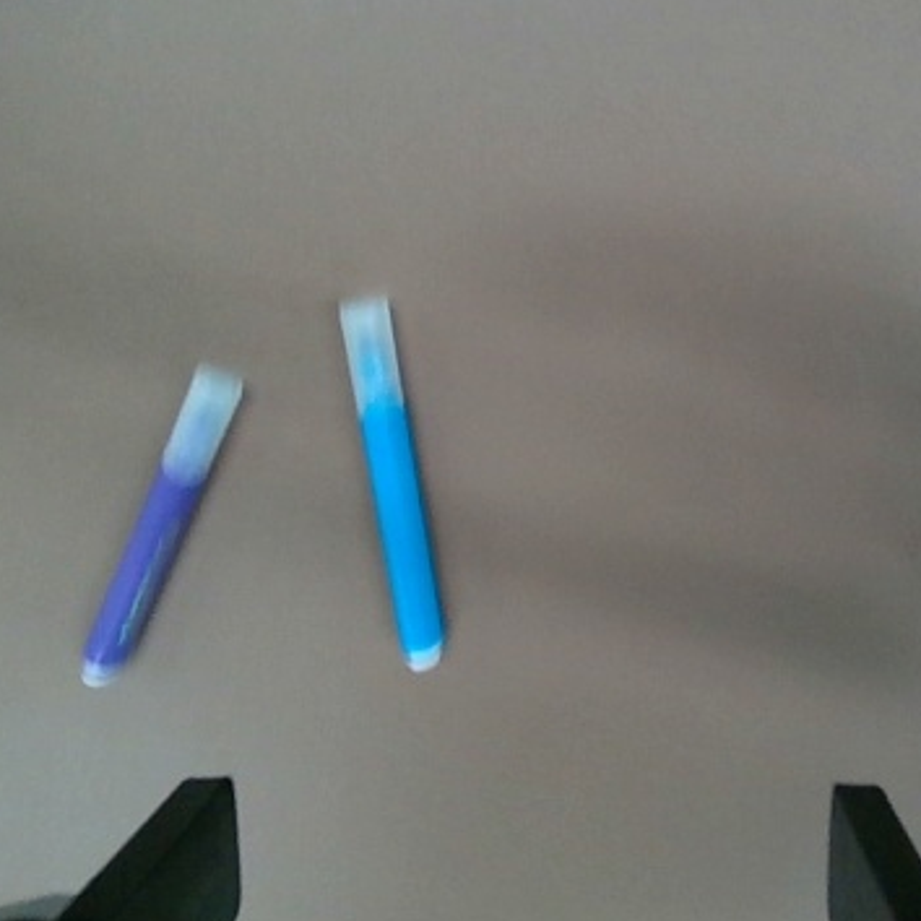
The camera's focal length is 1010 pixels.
- You're looking through the wrist camera. How would you move to aim straight at the blue marker at (217, 391)?
- 0.118 meters left and 0.056 meters up.
- Along the approach vector, what's the offset from the TCP to the blue marker at (217, 391)?
- About 0.176 meters.
